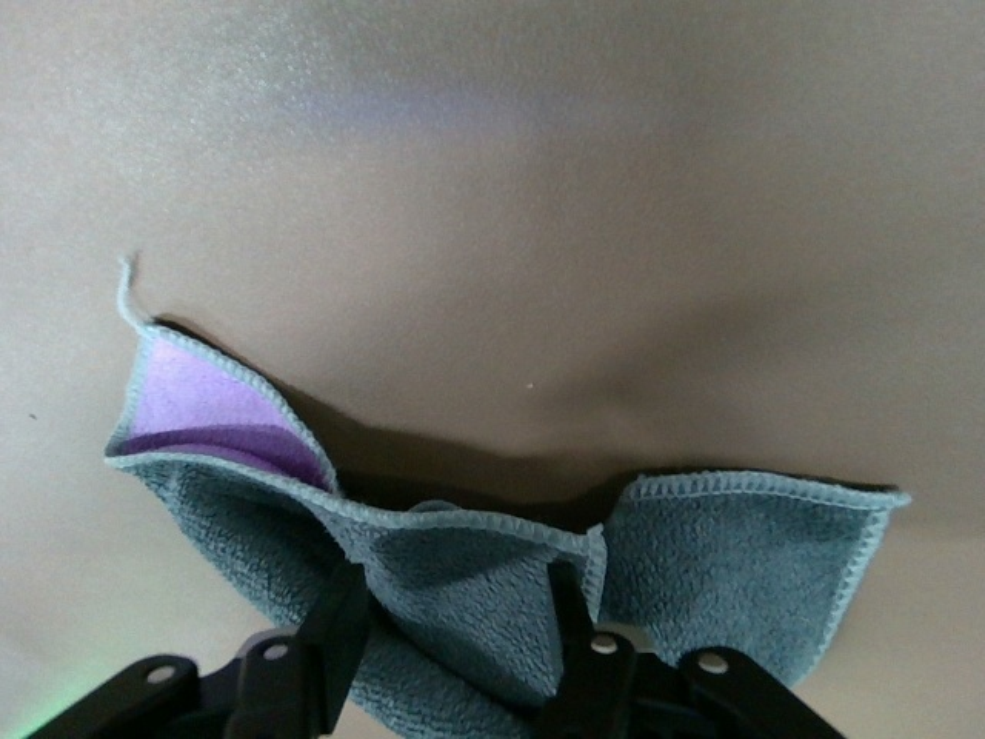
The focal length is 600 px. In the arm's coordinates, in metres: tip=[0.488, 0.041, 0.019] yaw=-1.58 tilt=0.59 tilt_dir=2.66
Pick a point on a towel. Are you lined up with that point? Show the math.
Towel: at (462, 593)
Going straight down, the gripper lands at: (461, 577)
Error right in the picture ≈ 0.001 m
Error up in the picture ≈ -0.005 m
Picture right, in the arm's axes = (cos(yaw), sin(yaw)) = (cos(-1.58), sin(-1.58)) = (-0.009, -1.000)
Picture up, in the arm's axes = (-sin(yaw), cos(yaw)) = (1.000, -0.009)
Move = error right × picture right + error up × picture up = 0.001 × (-0.009, -1.000) + (-0.005) × (1.000, -0.009) = (-0.005, -0.001) m
Goal = tip + move = (0.488, 0.041) + (-0.005, -0.001) = (0.483, 0.040) m
Length of the move = √((-0.005)² + (-0.001)²) = 0.005 m
Lined up (within 0.02 m)? 0.005 < 0.02, so yes
